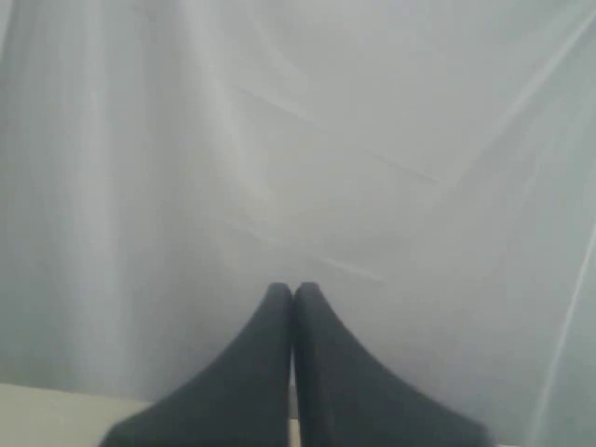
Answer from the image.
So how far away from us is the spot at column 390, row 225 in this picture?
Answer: 82.8 centimetres.
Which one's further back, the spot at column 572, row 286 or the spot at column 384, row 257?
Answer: The spot at column 572, row 286.
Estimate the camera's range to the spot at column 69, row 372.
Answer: 67.8 centimetres.
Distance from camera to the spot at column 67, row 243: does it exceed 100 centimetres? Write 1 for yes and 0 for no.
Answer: 0
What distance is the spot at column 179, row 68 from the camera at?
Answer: 70.5 centimetres.
